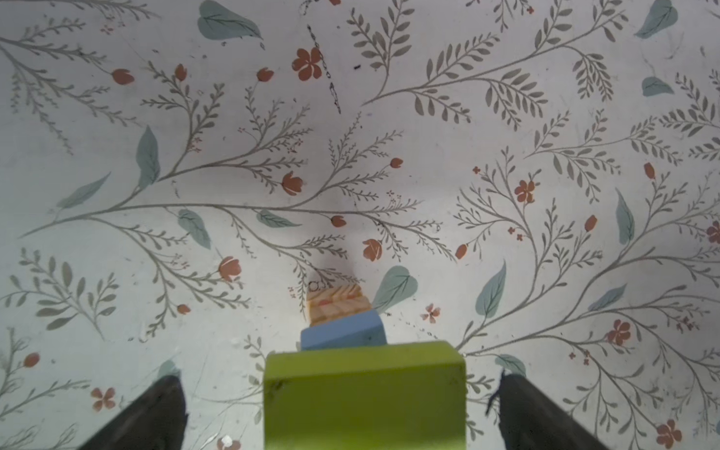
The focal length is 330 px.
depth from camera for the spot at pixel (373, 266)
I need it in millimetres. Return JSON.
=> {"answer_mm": 187}
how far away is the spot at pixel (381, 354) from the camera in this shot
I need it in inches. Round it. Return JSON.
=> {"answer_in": 4}
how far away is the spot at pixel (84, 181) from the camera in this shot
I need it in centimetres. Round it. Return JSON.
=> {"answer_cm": 16}
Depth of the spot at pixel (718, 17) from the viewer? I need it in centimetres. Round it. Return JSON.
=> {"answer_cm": 21}
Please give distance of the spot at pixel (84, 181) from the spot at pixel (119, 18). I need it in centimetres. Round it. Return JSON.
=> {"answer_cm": 8}
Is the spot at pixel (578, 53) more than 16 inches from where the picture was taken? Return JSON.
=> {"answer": false}
